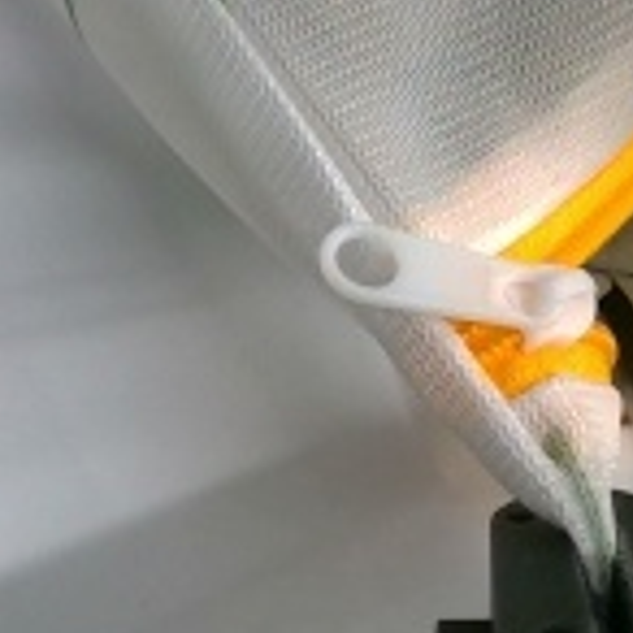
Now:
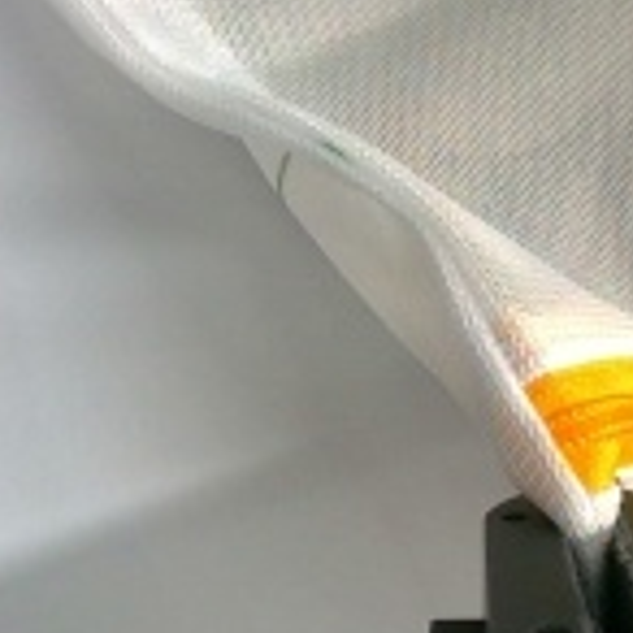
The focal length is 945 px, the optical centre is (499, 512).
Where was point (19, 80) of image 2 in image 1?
out of view
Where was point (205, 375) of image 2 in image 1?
[81, 232]
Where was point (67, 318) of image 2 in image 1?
out of view
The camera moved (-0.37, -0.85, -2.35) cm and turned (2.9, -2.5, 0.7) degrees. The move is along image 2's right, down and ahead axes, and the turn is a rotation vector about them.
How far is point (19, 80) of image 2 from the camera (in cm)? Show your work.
Match in image 1: out of view, so can't triangulate
Depth: about 15.6 cm
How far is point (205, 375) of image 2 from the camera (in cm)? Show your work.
Match in image 1: (81, 232)
Lens distortion: small
With the camera's turn undone = (81, 232) rotated by (-2.9, 2.5, -0.7) degrees = (132, 293)
Disparity in y = 293 - 375 = -82 px
Pixels from centre = 293 - 512 = -219 px
Depth = (focal length * move down - pixels from centre * move ahead) / disparity = (945 * (-0.85) - (-219) * (-2.35)) / (-82) = (-803.25 - 514.65) / (-82) = -1317.9 / (-82) = 16.1 cm
